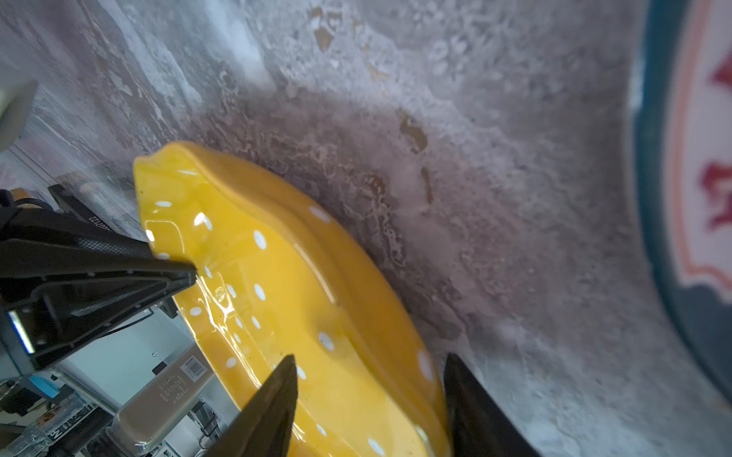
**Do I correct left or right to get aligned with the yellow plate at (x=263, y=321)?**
left

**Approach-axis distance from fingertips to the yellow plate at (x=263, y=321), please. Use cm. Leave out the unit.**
5

